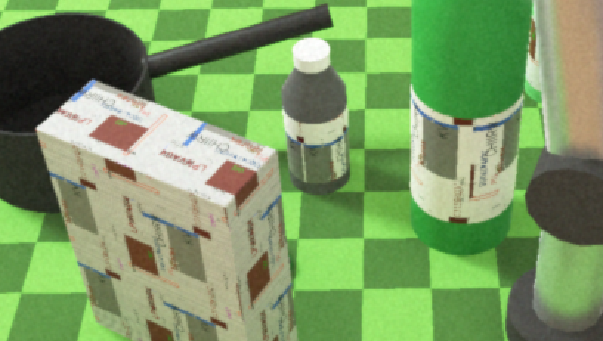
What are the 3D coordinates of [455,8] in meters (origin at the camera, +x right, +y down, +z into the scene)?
(0.107, -0.113, 0.757)

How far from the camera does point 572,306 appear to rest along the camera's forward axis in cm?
79.3

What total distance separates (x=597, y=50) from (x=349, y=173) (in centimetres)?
38.5

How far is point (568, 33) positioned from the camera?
63.3cm

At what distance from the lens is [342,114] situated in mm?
932

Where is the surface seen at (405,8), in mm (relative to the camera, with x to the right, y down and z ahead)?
(112, -175, 1177)

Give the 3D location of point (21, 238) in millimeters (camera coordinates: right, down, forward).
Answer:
(-240, 58, 970)

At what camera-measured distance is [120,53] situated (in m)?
1.052

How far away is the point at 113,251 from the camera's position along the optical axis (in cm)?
80.4

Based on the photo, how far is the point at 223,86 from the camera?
43.34 inches

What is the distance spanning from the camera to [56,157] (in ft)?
2.495

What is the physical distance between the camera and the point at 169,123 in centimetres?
74.6

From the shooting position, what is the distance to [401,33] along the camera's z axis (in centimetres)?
114.6
